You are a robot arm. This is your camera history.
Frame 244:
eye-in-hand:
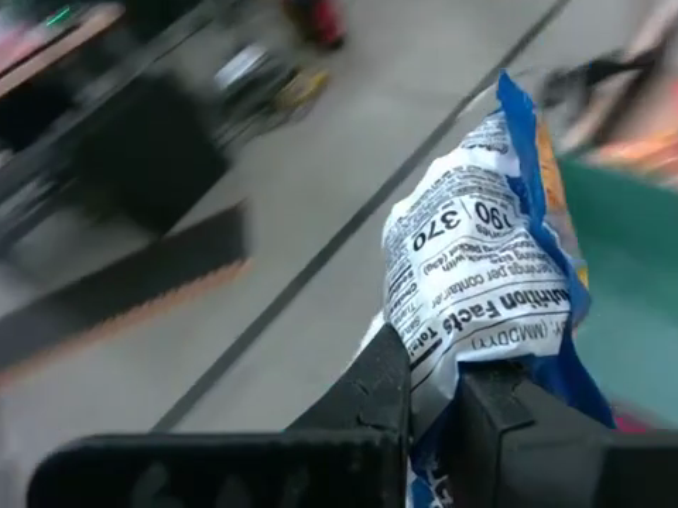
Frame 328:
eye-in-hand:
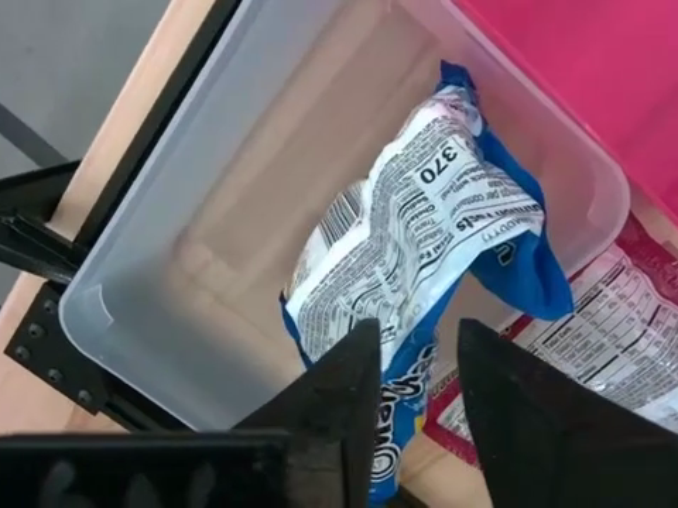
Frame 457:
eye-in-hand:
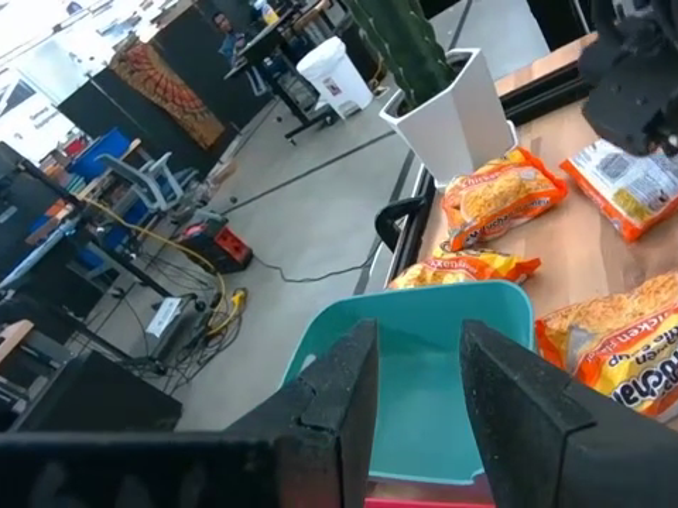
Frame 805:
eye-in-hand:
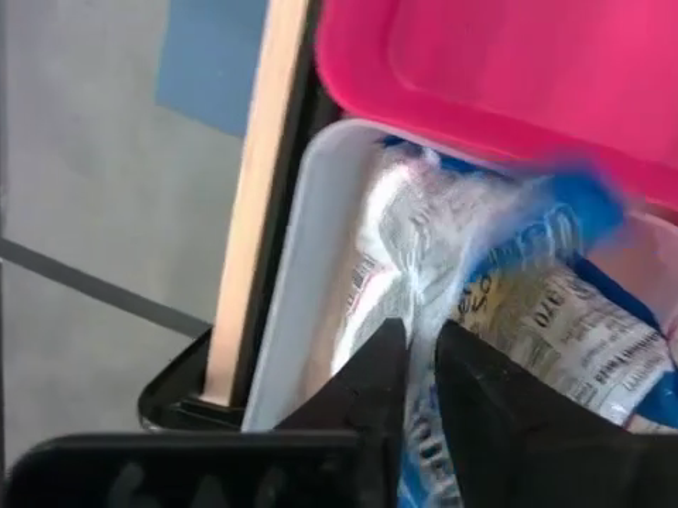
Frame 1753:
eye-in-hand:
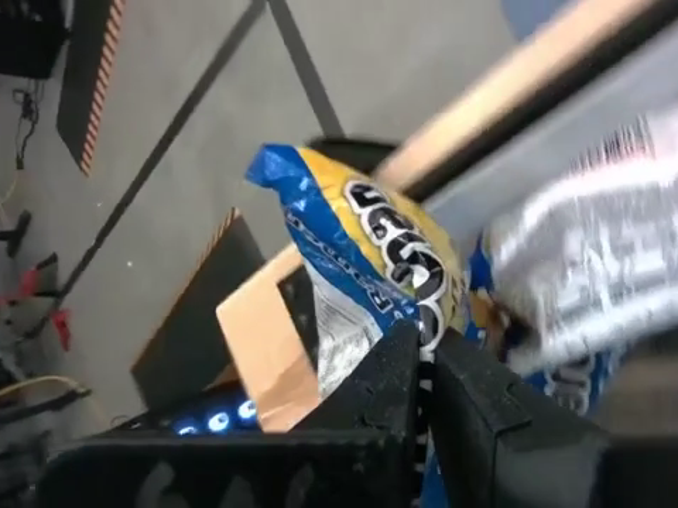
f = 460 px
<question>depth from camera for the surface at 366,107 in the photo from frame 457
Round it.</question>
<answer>3.9 m.</answer>
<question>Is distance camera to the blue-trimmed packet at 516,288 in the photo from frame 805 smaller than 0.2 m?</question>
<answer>Yes.</answer>
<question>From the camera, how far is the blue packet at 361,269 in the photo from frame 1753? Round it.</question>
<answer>0.1 m.</answer>
